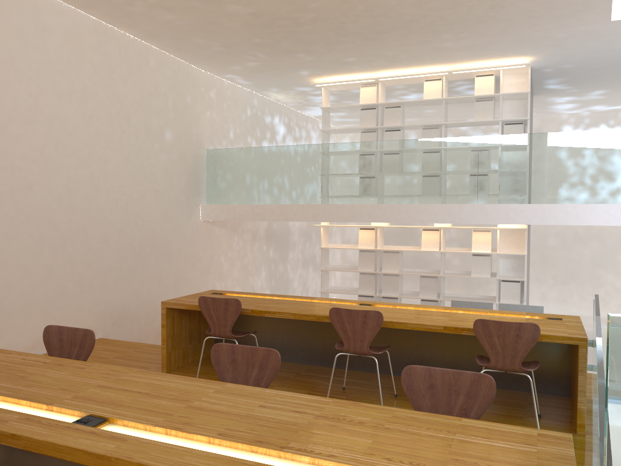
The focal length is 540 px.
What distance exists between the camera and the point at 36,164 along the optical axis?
502 cm

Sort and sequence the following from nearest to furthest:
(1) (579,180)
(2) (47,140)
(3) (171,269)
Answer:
(2) (47,140)
(1) (579,180)
(3) (171,269)

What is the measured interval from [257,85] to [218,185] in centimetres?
187

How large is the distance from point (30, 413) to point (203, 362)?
284 cm

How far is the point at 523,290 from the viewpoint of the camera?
7252 mm

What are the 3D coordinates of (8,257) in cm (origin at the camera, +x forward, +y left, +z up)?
(477, 267, -22)

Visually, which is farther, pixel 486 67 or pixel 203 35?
pixel 486 67

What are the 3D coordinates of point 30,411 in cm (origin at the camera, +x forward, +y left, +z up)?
(207, 108, -68)

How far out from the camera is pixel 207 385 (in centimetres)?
233

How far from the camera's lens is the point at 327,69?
24.1ft

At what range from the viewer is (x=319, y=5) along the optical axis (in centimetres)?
533

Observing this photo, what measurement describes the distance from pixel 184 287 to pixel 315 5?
12.7ft

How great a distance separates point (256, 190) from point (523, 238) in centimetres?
364

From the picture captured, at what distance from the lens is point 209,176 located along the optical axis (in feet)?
24.6

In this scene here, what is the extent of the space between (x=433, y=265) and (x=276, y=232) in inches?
151

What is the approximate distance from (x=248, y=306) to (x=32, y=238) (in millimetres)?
2249

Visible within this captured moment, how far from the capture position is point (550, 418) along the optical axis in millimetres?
3566

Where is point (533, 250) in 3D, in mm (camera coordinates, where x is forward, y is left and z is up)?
(10751, -4431, -339)

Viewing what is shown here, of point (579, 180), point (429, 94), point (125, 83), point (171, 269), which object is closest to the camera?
point (579, 180)

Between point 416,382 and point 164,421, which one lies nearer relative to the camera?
point 164,421

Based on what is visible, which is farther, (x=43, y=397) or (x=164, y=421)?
(x=43, y=397)

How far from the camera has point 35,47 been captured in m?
4.98

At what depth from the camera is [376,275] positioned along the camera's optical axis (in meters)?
7.88
